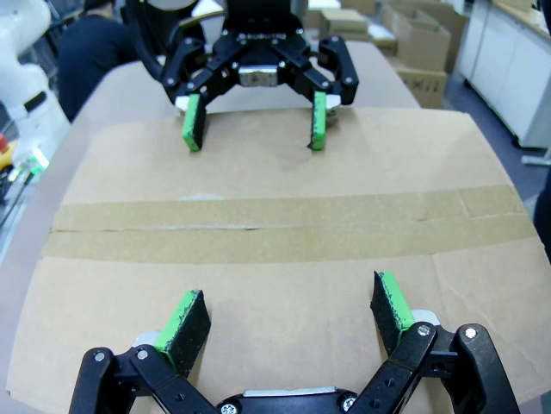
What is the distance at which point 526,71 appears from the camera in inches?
55.04

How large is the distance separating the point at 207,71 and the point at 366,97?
1.038 feet

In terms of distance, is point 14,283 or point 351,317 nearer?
point 351,317

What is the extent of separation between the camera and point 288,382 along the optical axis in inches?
4.92

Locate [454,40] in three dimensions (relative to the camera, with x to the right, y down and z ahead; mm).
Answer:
(1456, -1431, 1988)

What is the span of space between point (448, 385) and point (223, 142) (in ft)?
0.68

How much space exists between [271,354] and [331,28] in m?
1.91

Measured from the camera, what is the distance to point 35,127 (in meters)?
0.49

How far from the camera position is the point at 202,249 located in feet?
0.56

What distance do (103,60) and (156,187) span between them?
64.22 inches

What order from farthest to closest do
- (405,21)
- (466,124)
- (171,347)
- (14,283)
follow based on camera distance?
(405,21), (14,283), (466,124), (171,347)

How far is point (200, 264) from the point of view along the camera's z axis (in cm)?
16.5

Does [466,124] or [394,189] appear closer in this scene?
[394,189]

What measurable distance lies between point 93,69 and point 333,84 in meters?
1.62

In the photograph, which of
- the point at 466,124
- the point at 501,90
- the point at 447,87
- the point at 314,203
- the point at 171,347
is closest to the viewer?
the point at 171,347

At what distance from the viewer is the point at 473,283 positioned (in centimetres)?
14.7

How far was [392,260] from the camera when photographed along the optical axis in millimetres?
161

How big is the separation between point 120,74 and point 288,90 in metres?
0.37

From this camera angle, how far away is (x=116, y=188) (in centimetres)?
20.4

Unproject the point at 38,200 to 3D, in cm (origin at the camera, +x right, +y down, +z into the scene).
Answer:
(-33.8, -2.1, 35.4)

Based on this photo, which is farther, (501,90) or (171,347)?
(501,90)

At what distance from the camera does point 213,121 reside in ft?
0.81

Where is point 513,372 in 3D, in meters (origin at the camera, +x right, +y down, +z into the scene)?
(0.119, 0.079, 0.110)
